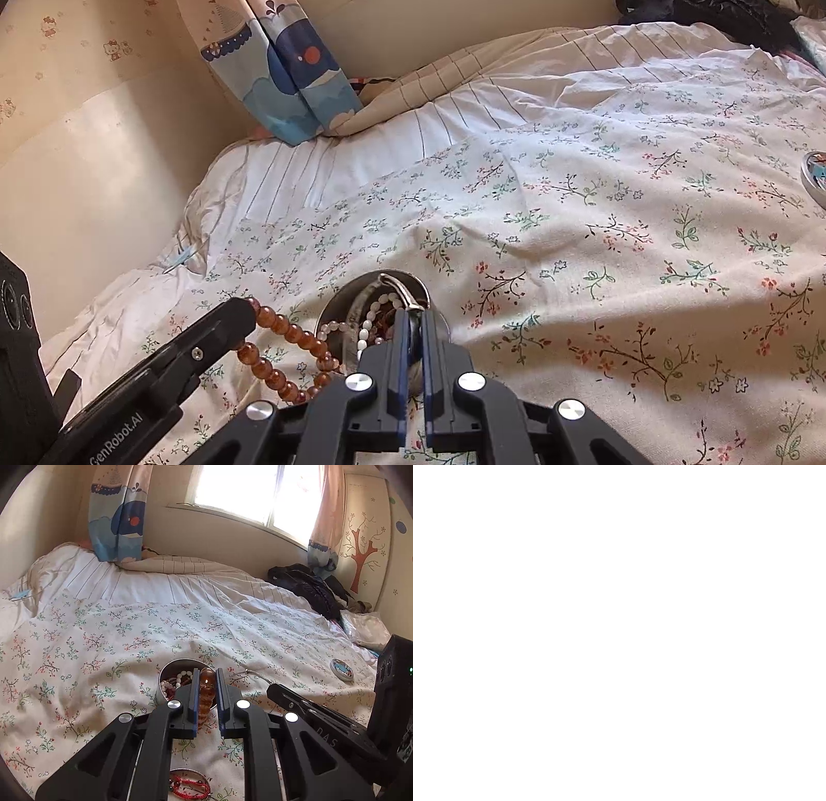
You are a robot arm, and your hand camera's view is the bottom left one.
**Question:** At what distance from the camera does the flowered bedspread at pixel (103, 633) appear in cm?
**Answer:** 32.5 cm

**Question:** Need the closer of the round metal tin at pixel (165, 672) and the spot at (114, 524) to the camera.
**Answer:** the round metal tin at pixel (165, 672)

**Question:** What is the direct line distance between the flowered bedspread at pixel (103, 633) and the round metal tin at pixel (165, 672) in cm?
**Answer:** 21.1 cm

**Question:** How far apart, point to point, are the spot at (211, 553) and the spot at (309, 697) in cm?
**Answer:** 98.4 cm

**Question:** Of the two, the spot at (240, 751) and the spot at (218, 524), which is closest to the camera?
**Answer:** the spot at (240, 751)

